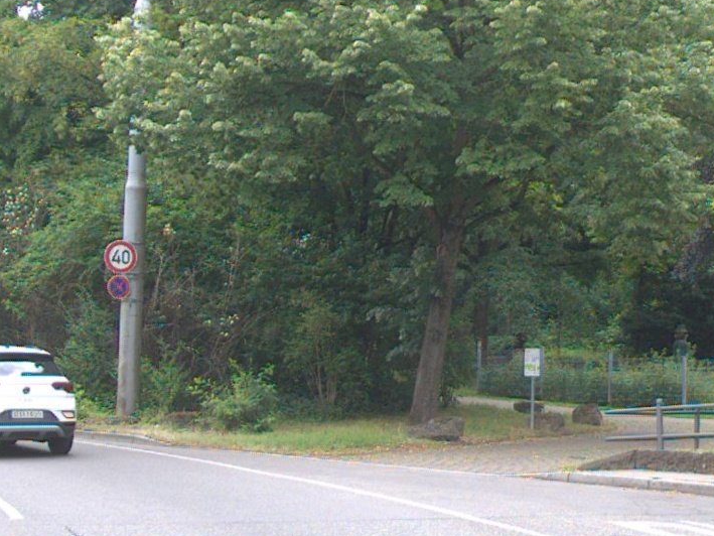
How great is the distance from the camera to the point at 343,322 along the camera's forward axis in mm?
33035

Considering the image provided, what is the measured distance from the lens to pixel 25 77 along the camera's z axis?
1404 inches

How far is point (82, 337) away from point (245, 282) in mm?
3712

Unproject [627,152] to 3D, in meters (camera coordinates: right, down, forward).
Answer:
(4.65, -1.89, 27.77)

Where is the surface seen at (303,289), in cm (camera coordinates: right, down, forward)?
(-109, 43, 3383)

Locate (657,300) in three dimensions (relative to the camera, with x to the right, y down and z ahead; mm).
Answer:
(11374, 1183, 61111)

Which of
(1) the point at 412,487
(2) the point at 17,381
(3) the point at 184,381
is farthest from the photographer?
(3) the point at 184,381

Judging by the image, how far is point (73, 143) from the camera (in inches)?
1691

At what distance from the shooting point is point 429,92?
90.2 feet

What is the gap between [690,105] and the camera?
30.0 metres

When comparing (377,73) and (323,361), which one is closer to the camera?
(377,73)

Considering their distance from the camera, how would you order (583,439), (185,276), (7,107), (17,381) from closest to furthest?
(17,381) < (583,439) < (185,276) < (7,107)

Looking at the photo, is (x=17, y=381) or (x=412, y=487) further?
(x=17, y=381)

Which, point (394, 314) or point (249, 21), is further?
point (394, 314)

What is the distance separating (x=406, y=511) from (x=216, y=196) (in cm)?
1471

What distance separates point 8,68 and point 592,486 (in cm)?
2503

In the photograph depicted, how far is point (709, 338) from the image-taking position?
59.4 meters

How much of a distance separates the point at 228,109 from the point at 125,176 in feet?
38.2

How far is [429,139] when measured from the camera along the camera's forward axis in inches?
1080

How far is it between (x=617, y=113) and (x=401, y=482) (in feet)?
30.8

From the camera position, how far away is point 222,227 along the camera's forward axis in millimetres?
35057

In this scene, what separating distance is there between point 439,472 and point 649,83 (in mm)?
10440

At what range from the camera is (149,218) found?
30.9 meters
